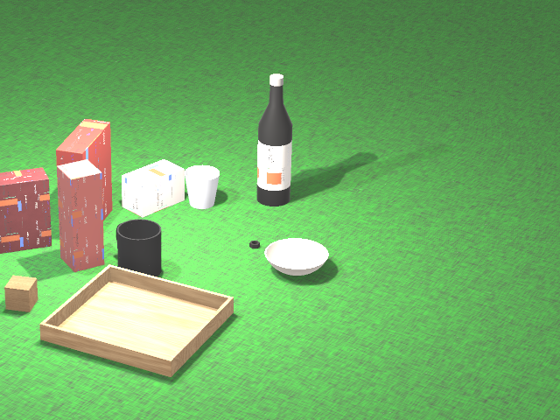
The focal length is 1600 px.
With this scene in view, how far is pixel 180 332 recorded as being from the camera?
3106 mm

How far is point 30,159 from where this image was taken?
12.388ft

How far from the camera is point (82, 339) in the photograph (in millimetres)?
3025

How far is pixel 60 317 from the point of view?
122.59 inches

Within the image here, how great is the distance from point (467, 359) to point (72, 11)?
206.4cm

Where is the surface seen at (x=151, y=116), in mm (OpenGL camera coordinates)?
(-322, 234, -4014)

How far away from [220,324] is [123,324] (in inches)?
7.49

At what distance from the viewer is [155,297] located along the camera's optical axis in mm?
3222

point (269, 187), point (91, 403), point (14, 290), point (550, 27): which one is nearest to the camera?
point (91, 403)

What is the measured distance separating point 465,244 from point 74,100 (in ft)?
3.864

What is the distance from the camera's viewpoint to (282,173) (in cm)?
356.2

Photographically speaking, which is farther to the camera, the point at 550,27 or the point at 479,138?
the point at 550,27

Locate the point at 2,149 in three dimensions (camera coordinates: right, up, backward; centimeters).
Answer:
(-66.6, 14.6, -382.3)

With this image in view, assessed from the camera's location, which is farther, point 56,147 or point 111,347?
point 56,147

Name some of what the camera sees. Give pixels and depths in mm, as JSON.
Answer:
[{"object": "box", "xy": [80, 215], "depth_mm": 3256}]

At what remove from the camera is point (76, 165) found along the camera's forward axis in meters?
3.263

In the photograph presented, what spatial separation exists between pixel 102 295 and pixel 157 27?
1.512 m

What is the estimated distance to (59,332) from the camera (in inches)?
119.88
